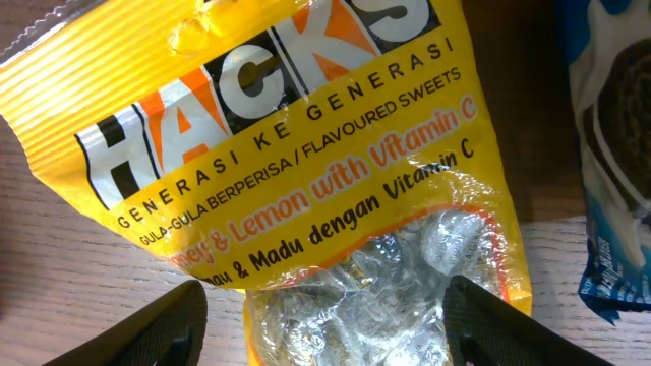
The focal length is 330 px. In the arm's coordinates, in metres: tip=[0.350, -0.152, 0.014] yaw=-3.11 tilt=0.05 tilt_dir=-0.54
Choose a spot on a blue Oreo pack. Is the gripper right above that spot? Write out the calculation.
Blue Oreo pack: pixel (608, 284)
Spot straight below the gripper: (321, 302)
Gap right in the image ≈ 0.076 m
Gap up in the image ≈ 0.011 m
Image right, in the arm's axes = (cos(yaw), sin(yaw)) = (cos(-3.11), sin(-3.11)) = (-1.000, -0.032)
Image up, in the arm's axes = (-sin(yaw), cos(yaw)) = (0.032, -1.000)
Move = gap right × image right + gap up × image up = 0.076 × (-1.000, -0.032) + 0.011 × (0.032, -1.000) = (-0.076, -0.013) m
Target = tip + move = (0.350, -0.152) + (-0.076, -0.013) = (0.274, -0.165) m
Length of the move = √((-0.076)² + (-0.013)²) = 0.077 m
Lined up (within 0.02 m)? 0.077 ≥ 0.02, so no
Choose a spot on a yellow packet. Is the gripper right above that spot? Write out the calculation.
Yellow packet: pixel (258, 130)
Spot straight below the gripper: (321, 302)
Gap right in the image ≈ -0.013 m
Gap up in the image ≈ 0.051 m
Image right, in the arm's axes = (cos(yaw), sin(yaw)) = (cos(-3.11), sin(-3.11)) = (-1.000, -0.032)
Image up, in the arm's axes = (-sin(yaw), cos(yaw)) = (0.032, -1.000)
Move = gap right × image right + gap up × image up = -0.013 × (-1.000, -0.032) + 0.051 × (0.032, -1.000) = (0.015, -0.051) m
Target = tip + move = (0.350, -0.152) + (0.015, -0.051) = (0.365, -0.203) m
Length of the move = √(0.015² + (-0.051)²) = 0.053 m
Lined up (within 0.02 m)? 0.053 ≥ 0.02, so no
